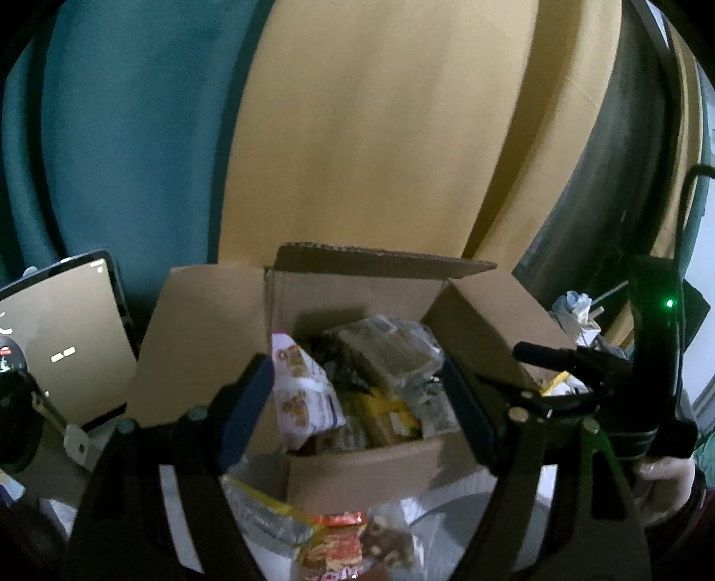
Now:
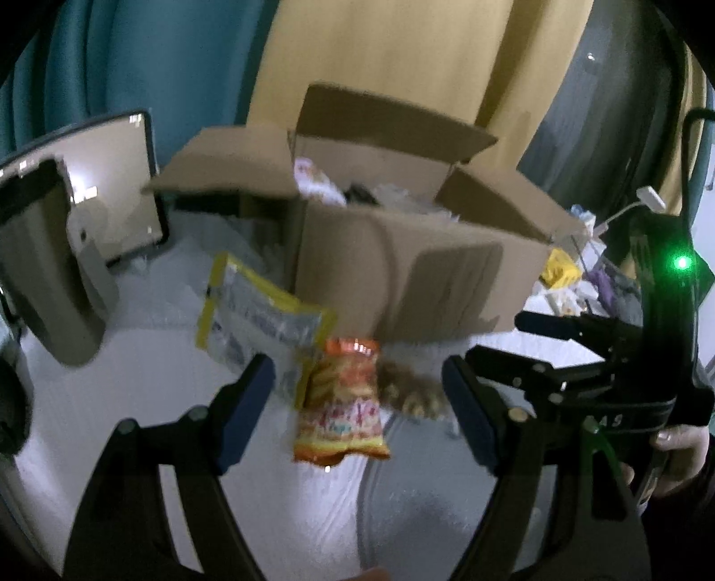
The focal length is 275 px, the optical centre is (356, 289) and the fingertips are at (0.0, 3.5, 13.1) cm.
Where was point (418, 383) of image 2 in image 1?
[397, 541]
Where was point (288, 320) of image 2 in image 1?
[285, 526]
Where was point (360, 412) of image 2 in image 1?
[348, 575]
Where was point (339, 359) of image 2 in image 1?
[330, 536]
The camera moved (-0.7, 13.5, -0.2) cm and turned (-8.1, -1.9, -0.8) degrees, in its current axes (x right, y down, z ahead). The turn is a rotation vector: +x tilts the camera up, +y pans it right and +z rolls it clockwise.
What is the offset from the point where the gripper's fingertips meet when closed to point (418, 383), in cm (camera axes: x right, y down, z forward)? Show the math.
Match in image 1: (397, 541)
Lens distortion: too large to triangulate
Estimated depth ≈ 20.0 cm
Right of the camera ≈ 4.8 cm
Down from the camera ≈ 7.2 cm
From the fingertips = (right, down, depth) - fingertips = (4.8, 7.2, 20.0) - (0.0, 3.5, 13.1) = (4.8, 3.7, 6.9) cm
Is that point where the fingertips would close? no
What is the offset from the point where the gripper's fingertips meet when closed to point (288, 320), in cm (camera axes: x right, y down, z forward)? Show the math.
Match in image 1: (285, 526)
Lens distortion: too large to triangulate
Estimated depth ≈ 17.0 cm
Right of the camera = (x - centre x) * depth / focal length = (288 - 356) * 17.0 / 275 = -4.2 cm
Down from the camera = (y - centre y) * depth / focal length = (320 - 289) * 17.0 / 275 = 1.9 cm
From the fingertips = (right, down, depth) - fingertips = (-4.2, 1.9, 17.0) - (0.0, 3.5, 13.1) = (-4.2, -1.6, 3.9) cm
Is that point where the fingertips would close? no
